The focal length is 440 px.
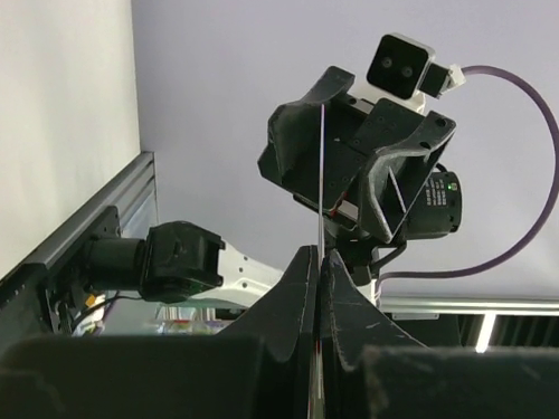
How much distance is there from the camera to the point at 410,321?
3.467ft

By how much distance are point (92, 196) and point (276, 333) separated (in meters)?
0.528

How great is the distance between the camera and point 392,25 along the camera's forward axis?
68.8 centimetres

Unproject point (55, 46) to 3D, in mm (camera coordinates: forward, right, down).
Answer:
(440, -218, -159)

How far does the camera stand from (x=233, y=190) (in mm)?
823

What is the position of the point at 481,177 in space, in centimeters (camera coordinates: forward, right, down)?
(79.2, 38.0, -6.1)

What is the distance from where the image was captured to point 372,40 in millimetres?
700

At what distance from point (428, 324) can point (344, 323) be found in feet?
3.479

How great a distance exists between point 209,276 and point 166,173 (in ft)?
1.210

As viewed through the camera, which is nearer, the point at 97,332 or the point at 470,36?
the point at 97,332

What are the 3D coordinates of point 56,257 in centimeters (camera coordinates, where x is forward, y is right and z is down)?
(44.8, -22.0, 4.7)

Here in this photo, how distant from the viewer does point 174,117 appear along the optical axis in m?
0.769

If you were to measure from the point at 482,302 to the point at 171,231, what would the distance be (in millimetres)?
704

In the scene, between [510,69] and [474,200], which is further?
[474,200]

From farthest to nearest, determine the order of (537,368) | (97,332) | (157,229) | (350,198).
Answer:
1. (97,332)
2. (157,229)
3. (350,198)
4. (537,368)

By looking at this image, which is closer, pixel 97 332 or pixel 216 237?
pixel 216 237

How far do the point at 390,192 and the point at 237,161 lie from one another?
55.6cm

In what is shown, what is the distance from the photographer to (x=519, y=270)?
2.873 feet

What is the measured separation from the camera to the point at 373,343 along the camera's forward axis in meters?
0.073

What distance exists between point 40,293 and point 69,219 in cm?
9.8

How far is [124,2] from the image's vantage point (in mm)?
625

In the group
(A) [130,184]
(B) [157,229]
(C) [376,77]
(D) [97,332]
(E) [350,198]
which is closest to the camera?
(E) [350,198]

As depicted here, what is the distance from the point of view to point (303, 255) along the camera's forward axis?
0.134 meters
